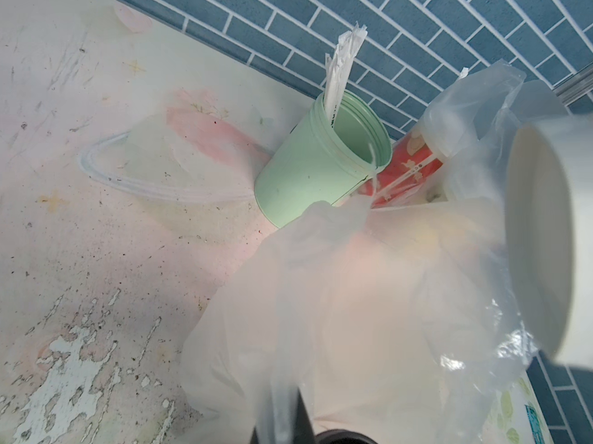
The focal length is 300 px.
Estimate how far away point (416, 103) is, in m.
0.686
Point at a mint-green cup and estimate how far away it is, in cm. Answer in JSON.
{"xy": [319, 161], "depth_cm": 32.2}
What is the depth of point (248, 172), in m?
0.439
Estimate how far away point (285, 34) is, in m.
0.542
